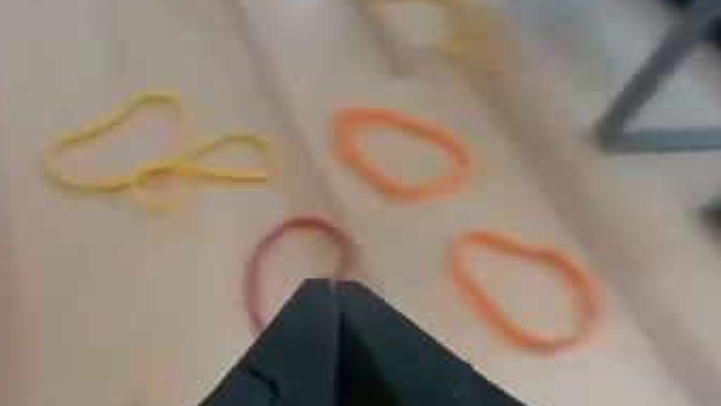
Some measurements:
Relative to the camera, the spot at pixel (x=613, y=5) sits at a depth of 53.6 centimeters.
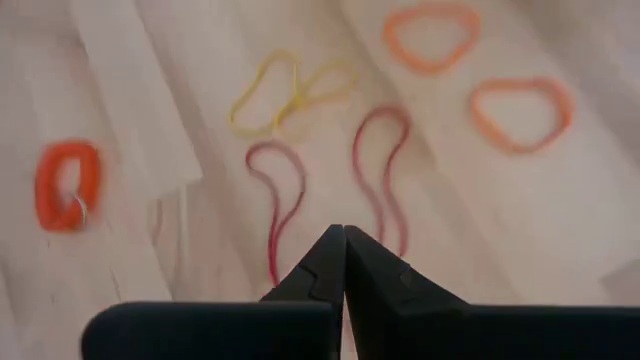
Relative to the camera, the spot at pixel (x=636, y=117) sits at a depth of 21.0 centimeters.
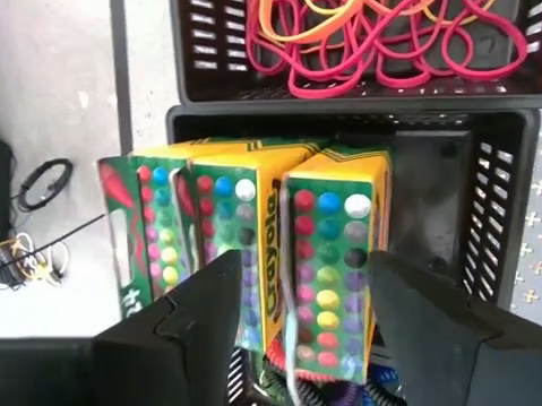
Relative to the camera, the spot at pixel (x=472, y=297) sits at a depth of 7.3 centimeters.
